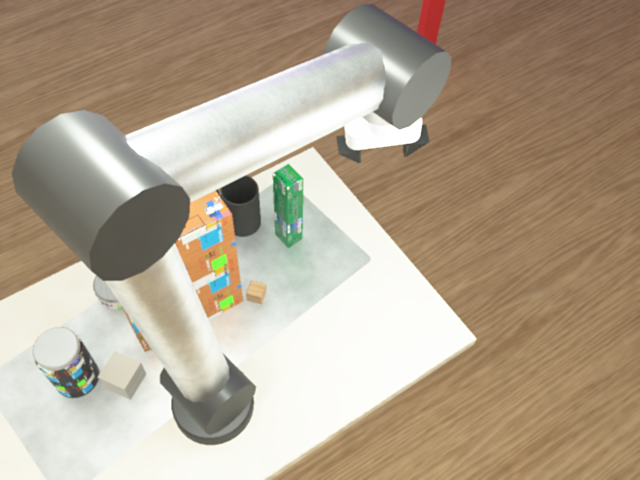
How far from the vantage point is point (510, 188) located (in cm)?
249.9

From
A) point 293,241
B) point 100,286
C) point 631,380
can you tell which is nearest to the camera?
point 100,286

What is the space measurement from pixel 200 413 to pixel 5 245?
155.6cm

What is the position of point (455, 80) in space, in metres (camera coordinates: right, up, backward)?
(0.559, 0.658, -2.796)

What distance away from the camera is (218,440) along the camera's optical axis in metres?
1.120

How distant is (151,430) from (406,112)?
70.5 cm

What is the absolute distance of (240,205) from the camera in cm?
127.9

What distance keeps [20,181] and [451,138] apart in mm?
2203

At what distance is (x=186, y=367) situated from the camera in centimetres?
89.9

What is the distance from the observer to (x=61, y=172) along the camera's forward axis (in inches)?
22.19

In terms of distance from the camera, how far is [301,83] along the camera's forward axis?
0.704 metres

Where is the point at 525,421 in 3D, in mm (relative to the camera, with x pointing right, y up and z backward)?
(613, -542, -2024)

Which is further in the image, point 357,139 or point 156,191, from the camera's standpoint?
point 357,139

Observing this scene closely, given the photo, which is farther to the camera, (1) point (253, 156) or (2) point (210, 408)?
(2) point (210, 408)

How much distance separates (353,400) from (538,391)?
1089 mm

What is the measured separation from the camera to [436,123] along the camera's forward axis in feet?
8.735

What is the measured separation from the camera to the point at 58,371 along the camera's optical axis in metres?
1.079
